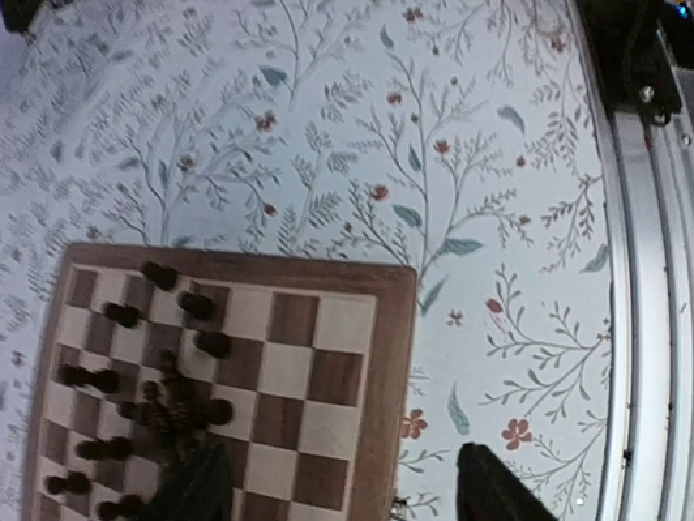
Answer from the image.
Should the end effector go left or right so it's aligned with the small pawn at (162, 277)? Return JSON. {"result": "left"}
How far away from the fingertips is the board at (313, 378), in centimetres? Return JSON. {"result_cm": 15.4}
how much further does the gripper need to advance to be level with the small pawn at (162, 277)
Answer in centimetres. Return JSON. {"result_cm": 17.6}
